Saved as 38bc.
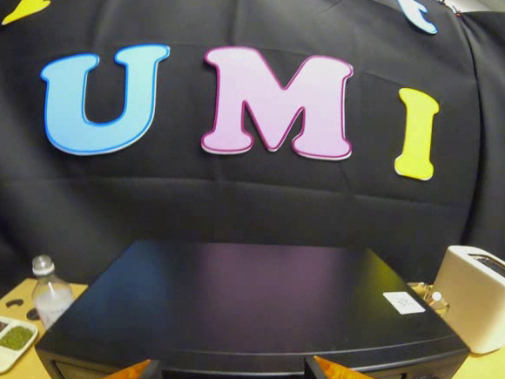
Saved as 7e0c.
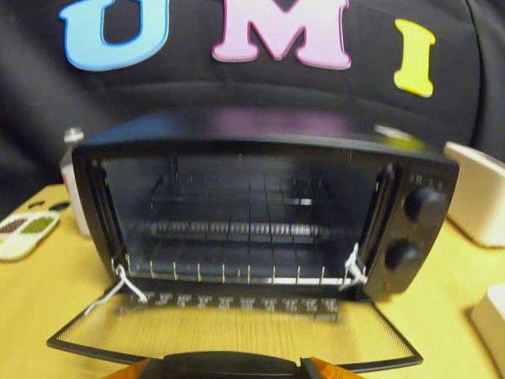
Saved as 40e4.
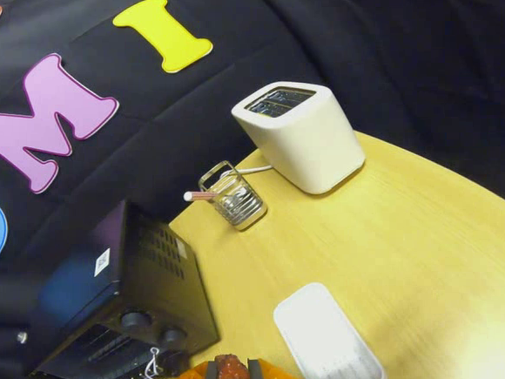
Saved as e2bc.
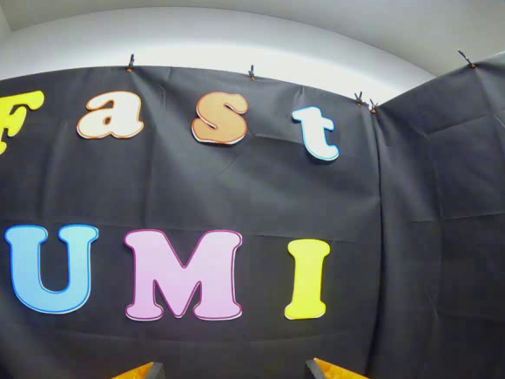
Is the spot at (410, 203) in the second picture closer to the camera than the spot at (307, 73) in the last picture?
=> yes
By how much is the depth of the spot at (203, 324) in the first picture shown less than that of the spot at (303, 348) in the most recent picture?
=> 65 centimeters
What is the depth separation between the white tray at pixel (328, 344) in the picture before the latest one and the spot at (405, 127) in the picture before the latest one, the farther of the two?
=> 63 centimeters
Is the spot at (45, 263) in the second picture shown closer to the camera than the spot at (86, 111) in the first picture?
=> yes
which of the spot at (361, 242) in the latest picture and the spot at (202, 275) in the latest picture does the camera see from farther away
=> the spot at (361, 242) in the latest picture
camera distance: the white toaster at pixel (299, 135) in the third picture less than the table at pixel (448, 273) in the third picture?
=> no
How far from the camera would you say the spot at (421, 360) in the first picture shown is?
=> 13 centimeters
